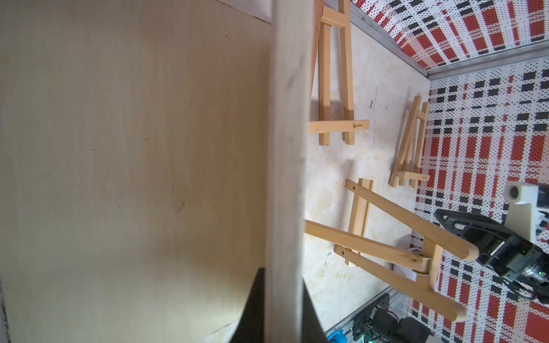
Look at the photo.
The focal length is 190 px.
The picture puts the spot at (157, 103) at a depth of 23 centimeters.
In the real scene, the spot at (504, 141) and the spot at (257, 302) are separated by 90 centimeters, point to point.
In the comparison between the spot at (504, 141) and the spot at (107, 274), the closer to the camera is the spot at (107, 274).
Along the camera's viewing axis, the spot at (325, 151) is 43 centimeters out.
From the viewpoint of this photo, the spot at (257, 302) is 7 centimeters away.
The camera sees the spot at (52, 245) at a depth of 20 centimeters.
